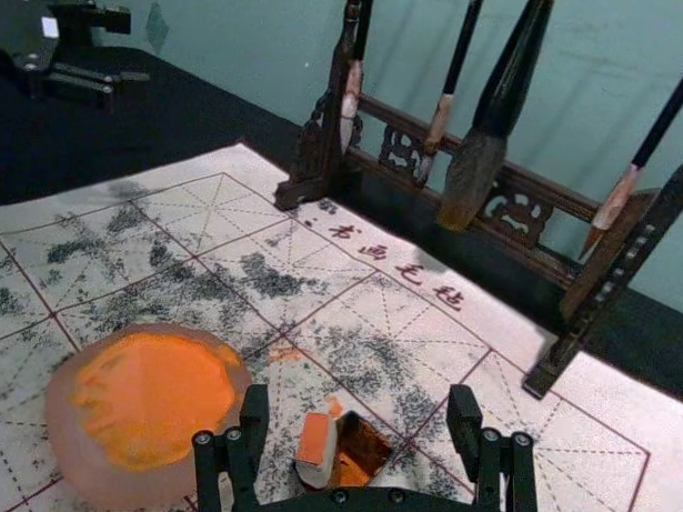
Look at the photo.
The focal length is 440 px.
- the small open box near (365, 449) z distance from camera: 19.6 centimeters
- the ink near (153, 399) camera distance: 21.2 centimeters
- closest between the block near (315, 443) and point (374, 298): the block near (315, 443)
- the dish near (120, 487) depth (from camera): 18.2 centimeters
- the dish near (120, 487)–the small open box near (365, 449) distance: 10.6 centimeters
